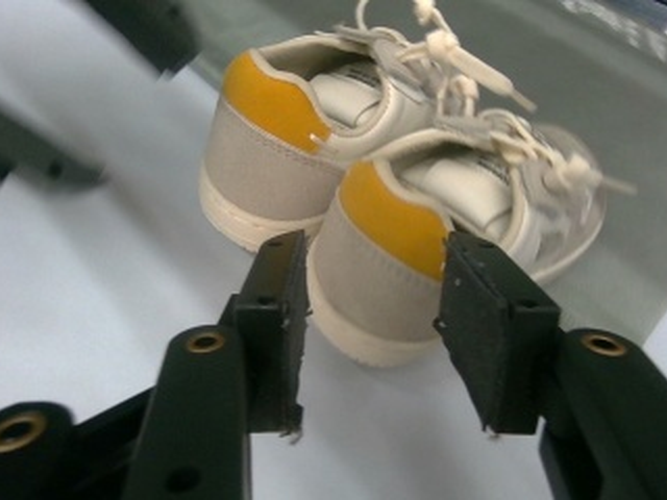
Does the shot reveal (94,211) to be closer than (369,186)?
No

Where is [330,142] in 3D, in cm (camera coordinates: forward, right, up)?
(14.4, -0.1, 3.4)

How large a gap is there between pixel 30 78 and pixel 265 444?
24.0cm

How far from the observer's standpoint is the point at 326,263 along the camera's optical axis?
135mm

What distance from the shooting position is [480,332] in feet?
0.271

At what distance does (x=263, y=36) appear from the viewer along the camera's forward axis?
0.945 feet

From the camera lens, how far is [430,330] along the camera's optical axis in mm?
132

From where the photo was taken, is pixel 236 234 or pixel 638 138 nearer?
pixel 236 234

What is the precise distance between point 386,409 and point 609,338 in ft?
0.379

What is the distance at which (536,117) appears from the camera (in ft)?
0.884

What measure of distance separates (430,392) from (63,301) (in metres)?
0.154

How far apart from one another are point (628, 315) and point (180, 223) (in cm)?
20.8

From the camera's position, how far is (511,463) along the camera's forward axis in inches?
6.61

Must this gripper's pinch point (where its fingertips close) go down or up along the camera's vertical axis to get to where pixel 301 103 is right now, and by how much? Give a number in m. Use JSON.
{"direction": "up", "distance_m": 0.051}

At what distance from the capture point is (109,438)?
62mm

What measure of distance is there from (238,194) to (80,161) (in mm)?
59

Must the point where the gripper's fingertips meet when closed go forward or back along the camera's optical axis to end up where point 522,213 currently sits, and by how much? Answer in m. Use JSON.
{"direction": "forward", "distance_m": 0.019}

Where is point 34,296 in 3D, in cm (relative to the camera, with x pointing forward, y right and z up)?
(18.5, -12.3, -1.9)

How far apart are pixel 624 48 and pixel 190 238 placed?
0.318 m

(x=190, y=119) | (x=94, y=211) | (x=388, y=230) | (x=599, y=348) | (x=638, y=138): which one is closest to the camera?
(x=599, y=348)

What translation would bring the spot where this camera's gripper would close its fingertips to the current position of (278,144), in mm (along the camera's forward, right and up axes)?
(33, -26, 40)

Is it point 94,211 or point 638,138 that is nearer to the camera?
point 94,211

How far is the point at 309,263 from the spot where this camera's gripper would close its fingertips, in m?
0.045

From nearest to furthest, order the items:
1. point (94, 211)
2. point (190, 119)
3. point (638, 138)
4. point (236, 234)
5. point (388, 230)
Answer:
1. point (388, 230)
2. point (236, 234)
3. point (94, 211)
4. point (190, 119)
5. point (638, 138)

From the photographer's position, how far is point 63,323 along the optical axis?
7.09 inches

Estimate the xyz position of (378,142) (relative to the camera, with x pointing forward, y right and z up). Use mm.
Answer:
(149, 15, 35)

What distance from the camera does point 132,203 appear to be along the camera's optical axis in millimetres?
214
